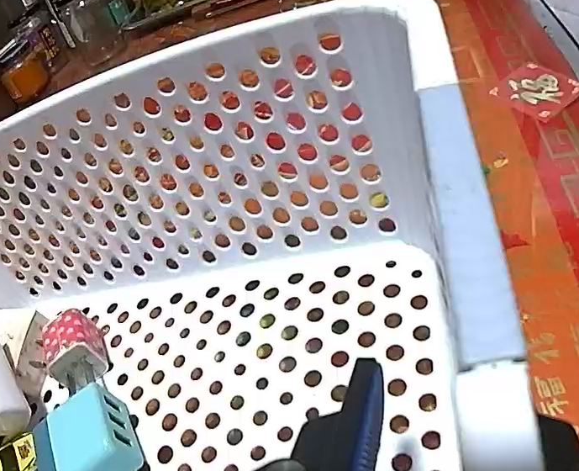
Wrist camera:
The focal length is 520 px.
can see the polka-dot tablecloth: NO
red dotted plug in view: YES
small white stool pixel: can't see any small white stool
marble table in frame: NO
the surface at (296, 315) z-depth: 21.9 cm
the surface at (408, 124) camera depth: 17.6 cm
